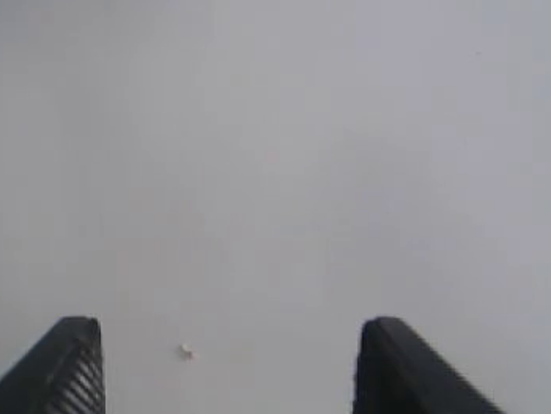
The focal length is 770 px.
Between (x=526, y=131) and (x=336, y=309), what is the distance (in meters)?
0.231

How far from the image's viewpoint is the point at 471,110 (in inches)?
24.95

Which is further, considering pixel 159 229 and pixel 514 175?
pixel 159 229

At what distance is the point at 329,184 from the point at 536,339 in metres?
0.210

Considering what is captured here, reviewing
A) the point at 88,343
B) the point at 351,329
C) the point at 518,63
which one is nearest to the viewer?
the point at 88,343

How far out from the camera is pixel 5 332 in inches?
34.65

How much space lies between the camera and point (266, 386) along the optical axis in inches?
30.38

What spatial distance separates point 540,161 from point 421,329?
0.180 metres

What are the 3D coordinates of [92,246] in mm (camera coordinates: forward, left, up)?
(805, 192, -41)

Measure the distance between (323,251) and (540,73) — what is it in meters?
0.239

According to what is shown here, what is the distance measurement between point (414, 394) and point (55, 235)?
0.767 m

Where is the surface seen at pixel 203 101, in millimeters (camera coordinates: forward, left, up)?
(716, 67, 98)

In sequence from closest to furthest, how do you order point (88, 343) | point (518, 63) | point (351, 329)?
point (88, 343) < point (518, 63) < point (351, 329)

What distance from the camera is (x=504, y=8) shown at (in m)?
0.605

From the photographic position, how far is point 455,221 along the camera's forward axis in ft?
2.172

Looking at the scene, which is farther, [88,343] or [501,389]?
[501,389]

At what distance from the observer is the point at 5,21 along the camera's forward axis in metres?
0.773

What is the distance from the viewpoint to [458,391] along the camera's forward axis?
0.317 feet

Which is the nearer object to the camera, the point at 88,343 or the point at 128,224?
the point at 88,343

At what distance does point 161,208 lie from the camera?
763mm

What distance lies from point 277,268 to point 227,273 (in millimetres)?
54

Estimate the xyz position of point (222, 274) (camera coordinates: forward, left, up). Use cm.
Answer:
(75.7, 5.1, -6.6)

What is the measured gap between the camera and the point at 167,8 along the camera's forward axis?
705mm
